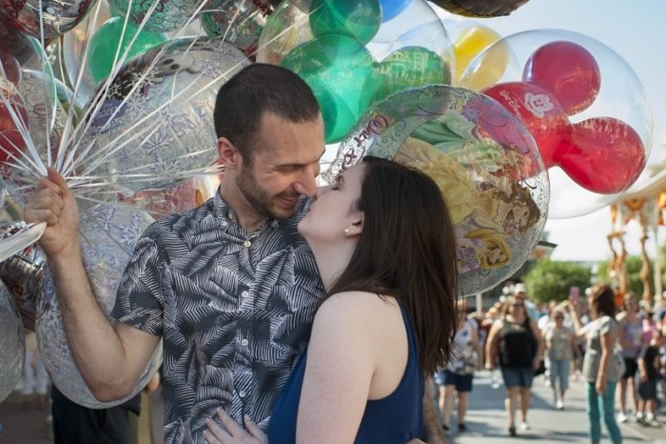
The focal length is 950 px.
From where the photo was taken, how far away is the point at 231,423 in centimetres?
216

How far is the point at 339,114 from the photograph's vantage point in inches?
144

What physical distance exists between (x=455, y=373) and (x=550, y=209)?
9374mm

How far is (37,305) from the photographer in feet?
9.85

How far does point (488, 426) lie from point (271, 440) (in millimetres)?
12350

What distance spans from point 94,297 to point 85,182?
0.71 meters

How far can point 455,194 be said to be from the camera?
9.87 feet

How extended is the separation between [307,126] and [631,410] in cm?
1526

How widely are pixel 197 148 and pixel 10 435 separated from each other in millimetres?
10608

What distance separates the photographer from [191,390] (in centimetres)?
229

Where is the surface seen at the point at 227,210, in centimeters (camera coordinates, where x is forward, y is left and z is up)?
(241, 27, 3)

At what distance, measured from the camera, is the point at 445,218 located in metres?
2.16

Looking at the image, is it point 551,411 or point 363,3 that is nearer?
point 363,3

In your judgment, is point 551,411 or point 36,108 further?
point 551,411

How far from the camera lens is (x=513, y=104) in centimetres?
367

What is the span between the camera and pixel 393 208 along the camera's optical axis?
209cm

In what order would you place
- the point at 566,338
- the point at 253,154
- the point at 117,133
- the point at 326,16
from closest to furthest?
1. the point at 253,154
2. the point at 117,133
3. the point at 326,16
4. the point at 566,338

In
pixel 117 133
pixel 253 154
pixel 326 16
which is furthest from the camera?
pixel 326 16

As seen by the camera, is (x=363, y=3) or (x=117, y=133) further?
(x=363, y=3)

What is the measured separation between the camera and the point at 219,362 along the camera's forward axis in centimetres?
224

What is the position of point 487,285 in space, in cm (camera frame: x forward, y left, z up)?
(330, -53, -22)

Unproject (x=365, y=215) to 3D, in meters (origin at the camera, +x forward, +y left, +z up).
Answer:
(2.09, -0.07, 0.01)

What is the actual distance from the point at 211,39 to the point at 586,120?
153 cm
